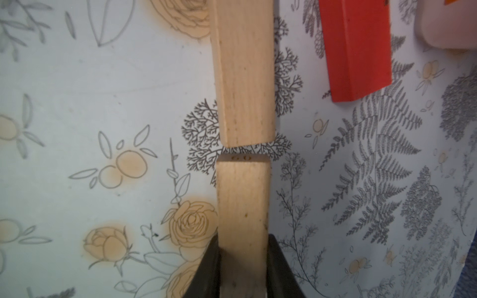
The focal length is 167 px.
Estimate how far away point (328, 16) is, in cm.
8.6
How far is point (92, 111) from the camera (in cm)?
7.1
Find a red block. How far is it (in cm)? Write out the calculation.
Pixel: (355, 49)
Edges: (325, 51), (391, 47)
Apparent size = sqrt((391 - 325)^2 + (51 - 47)^2) = 66 px
True size: about 3.7 cm
Distance from the camera = focal length * true size / apparent size = 167 * 3.7 / 66 = 9.4 cm
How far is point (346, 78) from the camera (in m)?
0.092
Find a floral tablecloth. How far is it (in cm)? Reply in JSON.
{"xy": [103, 103], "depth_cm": 7.2}
